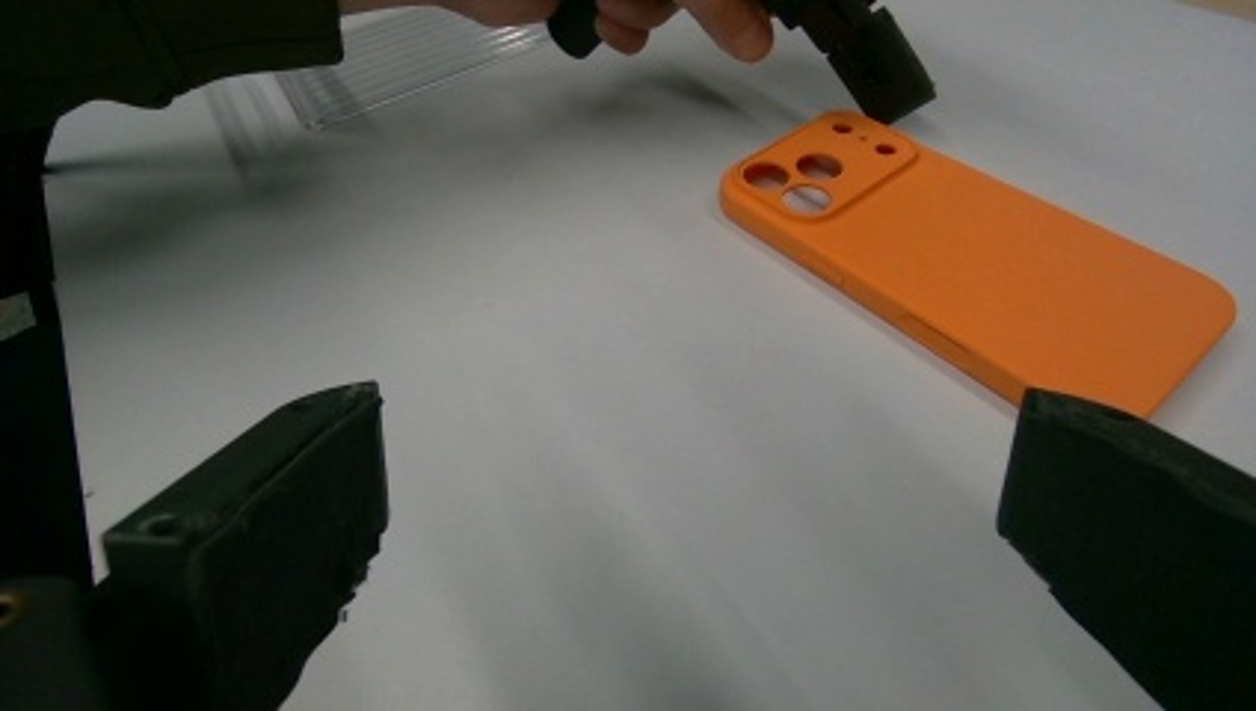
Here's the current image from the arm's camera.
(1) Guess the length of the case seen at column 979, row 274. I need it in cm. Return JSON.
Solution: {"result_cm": 15.4}
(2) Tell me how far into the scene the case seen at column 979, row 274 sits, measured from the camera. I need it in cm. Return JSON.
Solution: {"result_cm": 20.4}
